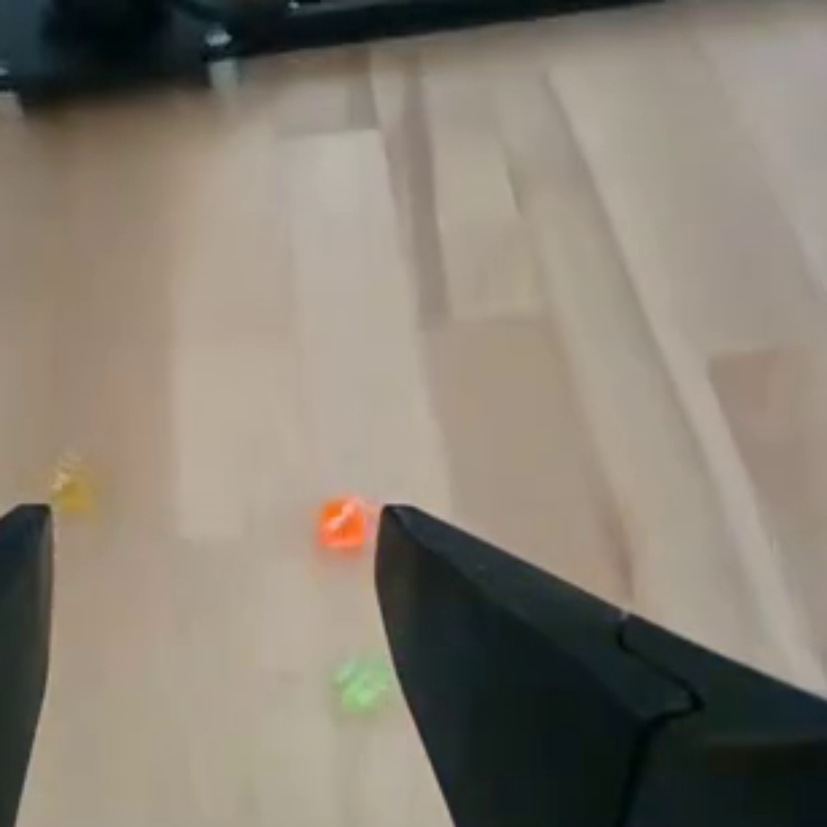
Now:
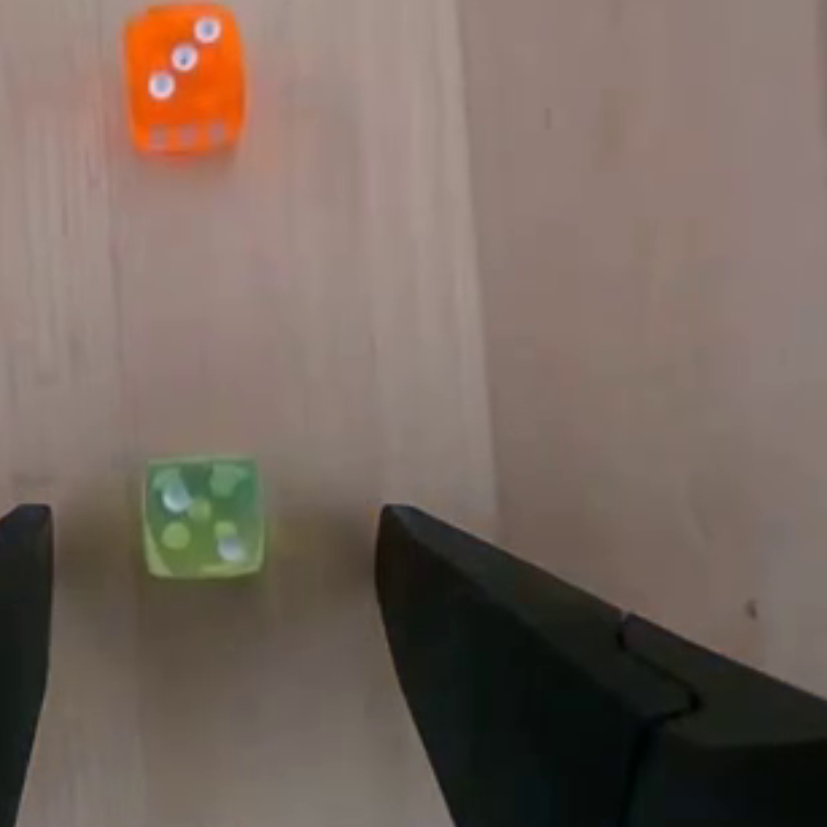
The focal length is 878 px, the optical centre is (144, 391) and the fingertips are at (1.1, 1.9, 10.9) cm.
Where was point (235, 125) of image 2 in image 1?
[360, 541]
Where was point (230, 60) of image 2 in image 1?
[357, 520]
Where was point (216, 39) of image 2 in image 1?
[351, 512]
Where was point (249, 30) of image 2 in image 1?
[363, 508]
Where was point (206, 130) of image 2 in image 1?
[348, 543]
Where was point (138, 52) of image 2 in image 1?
[323, 514]
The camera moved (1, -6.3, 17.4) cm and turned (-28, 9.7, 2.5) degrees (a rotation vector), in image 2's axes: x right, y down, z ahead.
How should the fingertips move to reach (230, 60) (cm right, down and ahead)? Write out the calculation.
In image 1: (357, 520)
Lens distortion: small, but there's too little parallax to triangulate reliably
Depth by eye ≈ 10.2 cm
Right of the camera = (x − centre x) × depth ÷ focal length = (230 − 144) × 10.2 ÷ 878 = 1.0 cm
Down from the camera = (y − centre y) × depth ÷ focal length = (60 − 391) × 10.2 ÷ 878 = -3.8 cm
From the fingertips = (right, down, depth) − fingertips = (1.0, -3.8, 10.2) − (1.1, 1.9, 10.9) = (-0.1, -5.7, -0.7) cm
Between the fingers? no
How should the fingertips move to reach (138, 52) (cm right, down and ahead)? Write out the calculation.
In image 1: (323, 514)
Lens distortion: small, but there's too little parallax to triangulate reliably
Depth by eye ≈ 10.1 cm
Right of the camera = (x − centre x) × depth ÷ focal length = (138 − 144) × 10.1 ÷ 878 = -0.1 cm
Down from the camera = (y − centre y) × depth ÷ focal length = (52 − 391) × 10.1 ÷ 878 = -3.9 cm
From the fingertips = (right, down, depth) − fingertips = (-0.1, -3.9, 10.1) − (1.1, 1.9, 10.9) = (-1.2, -5.8, -0.8) cm
Between the fingers? no
